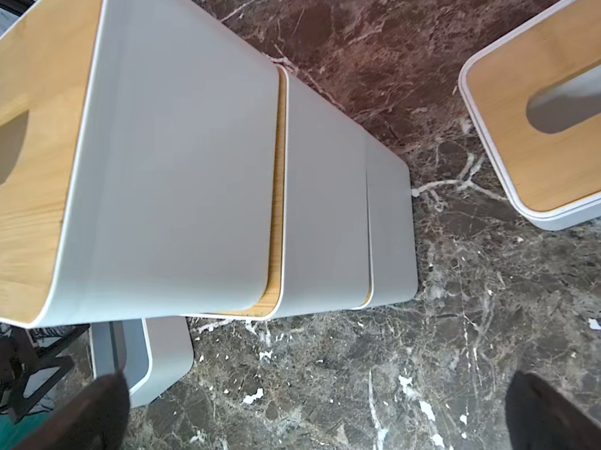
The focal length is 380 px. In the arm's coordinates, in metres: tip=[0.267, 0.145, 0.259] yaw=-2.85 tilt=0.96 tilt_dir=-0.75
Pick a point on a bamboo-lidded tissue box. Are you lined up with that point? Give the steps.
Bamboo-lidded tissue box: pixel (100, 206)
Going straight down, the gripper lands at: (510, 341)
Gap right in the picture ≈ -0.061 m
Gap up in the picture ≈ 0.047 m
Picture right, in the arm's axes = (cos(yaw), sin(yaw)) = (cos(-2.85), sin(-2.85)) = (-0.958, -0.287)
Picture up, in the arm's axes = (-sin(yaw), cos(yaw)) = (0.287, -0.958)
Move = gap right * picture right + gap up * picture up = -0.061 * (-0.958, -0.287) + 0.047 * (0.287, -0.958) = (0.072, -0.028) m
Target = tip + move = (0.267, 0.145) + (0.072, -0.028) = (0.339, 0.117) m
Length of the move = sqrt(0.072^2 + (-0.028)^2) = 0.077 m
Lined up (within 0.02 m)? 0.077 >= 0.02, so no
